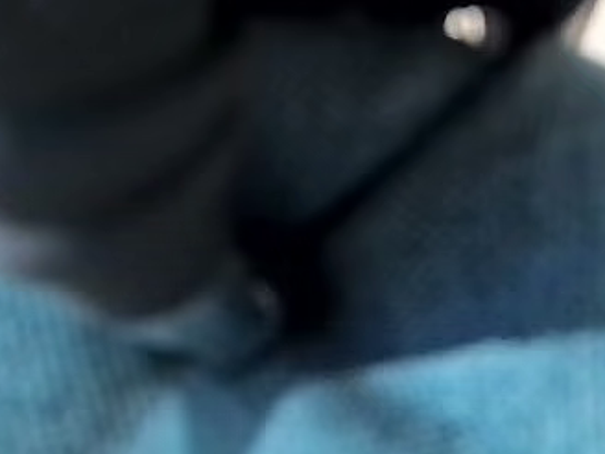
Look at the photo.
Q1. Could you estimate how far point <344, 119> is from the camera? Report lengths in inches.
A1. 4

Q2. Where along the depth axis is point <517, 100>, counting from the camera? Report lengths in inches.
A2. 4

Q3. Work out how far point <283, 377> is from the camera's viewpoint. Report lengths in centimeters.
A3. 9

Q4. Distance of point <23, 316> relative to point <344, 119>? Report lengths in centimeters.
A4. 6

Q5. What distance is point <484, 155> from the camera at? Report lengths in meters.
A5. 0.09

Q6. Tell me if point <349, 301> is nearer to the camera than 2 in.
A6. no

